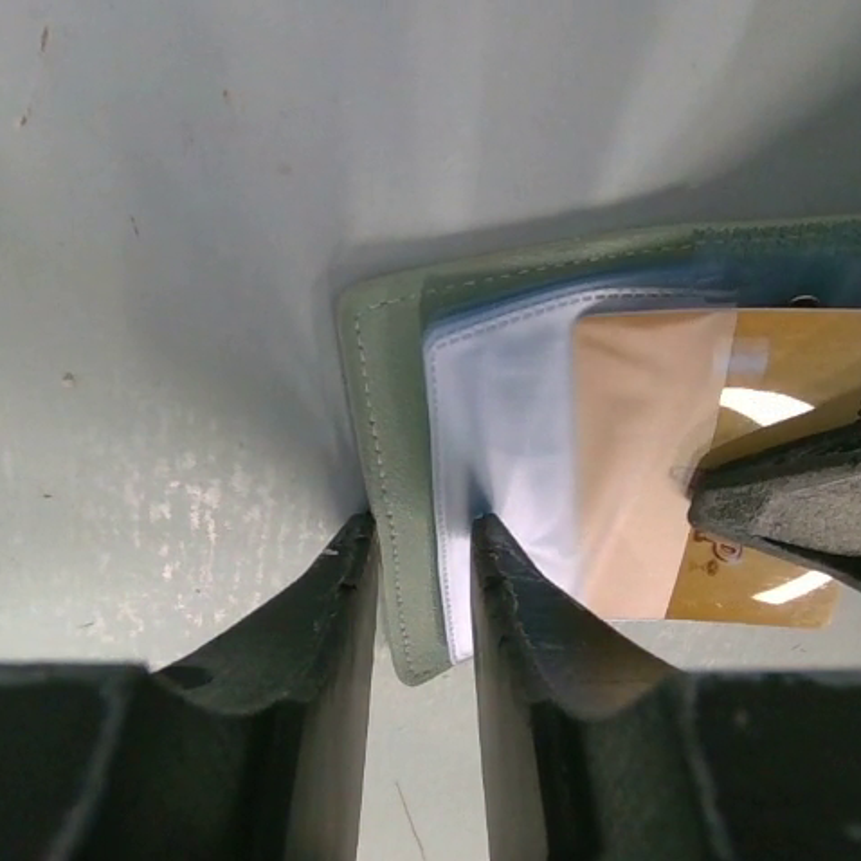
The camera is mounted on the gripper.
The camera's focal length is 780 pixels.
Left or right: where is the orange-gold credit card at 782,380 relative to the jaws?
Right
How far away is the open card holder at 386,343 from the hand's fingertips in inches?
1.6 inches
i need the depth for the orange-gold credit card at 782,380
I need it in inches.
5.3 inches
